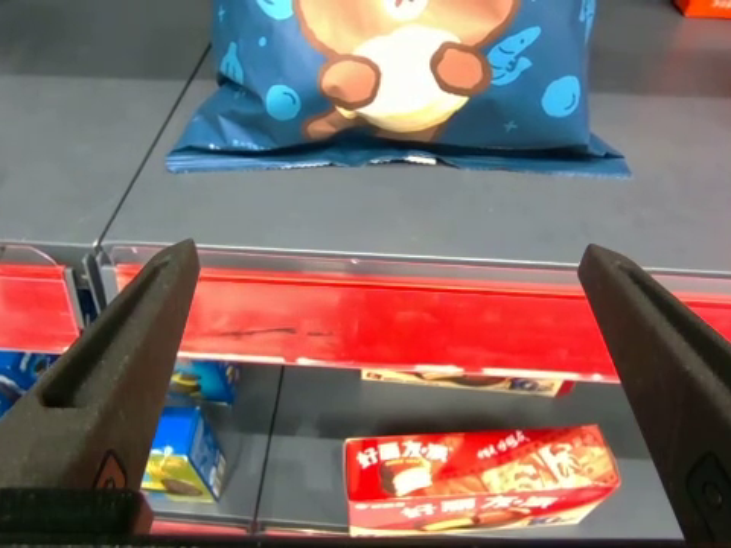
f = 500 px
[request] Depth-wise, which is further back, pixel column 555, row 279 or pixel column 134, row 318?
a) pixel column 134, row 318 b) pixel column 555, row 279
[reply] b
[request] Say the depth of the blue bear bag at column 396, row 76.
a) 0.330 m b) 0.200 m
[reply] b
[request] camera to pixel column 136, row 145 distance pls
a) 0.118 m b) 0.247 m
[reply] b
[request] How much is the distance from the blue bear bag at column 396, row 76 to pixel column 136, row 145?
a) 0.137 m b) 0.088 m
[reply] a
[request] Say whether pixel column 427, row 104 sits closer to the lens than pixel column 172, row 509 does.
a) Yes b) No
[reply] a
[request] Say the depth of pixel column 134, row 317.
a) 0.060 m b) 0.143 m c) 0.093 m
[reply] c
